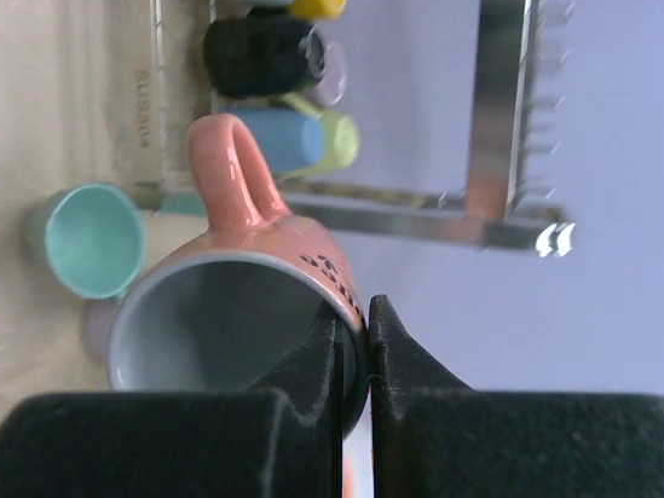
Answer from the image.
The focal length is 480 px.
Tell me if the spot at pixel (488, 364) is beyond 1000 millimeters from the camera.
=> no
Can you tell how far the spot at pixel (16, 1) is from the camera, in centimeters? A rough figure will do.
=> 37
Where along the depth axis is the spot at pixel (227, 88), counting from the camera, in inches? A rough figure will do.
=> 20
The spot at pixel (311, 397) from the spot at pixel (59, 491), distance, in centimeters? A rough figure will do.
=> 4
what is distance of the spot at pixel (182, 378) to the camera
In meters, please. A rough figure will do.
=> 0.15
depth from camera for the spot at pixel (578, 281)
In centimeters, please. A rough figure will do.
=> 60
